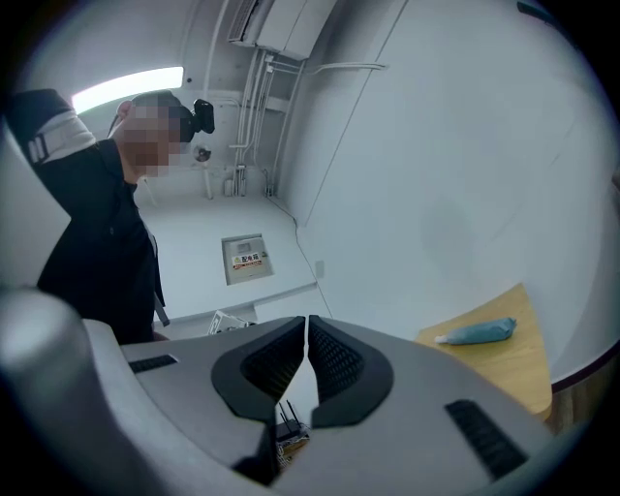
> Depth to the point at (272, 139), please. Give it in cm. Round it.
165 cm
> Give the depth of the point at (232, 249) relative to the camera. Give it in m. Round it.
1.46 m
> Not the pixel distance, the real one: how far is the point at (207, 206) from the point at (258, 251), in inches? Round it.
38 in
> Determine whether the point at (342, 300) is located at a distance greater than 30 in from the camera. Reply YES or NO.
YES
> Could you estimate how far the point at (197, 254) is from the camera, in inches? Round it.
49 in
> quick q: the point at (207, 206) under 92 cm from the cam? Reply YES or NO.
NO
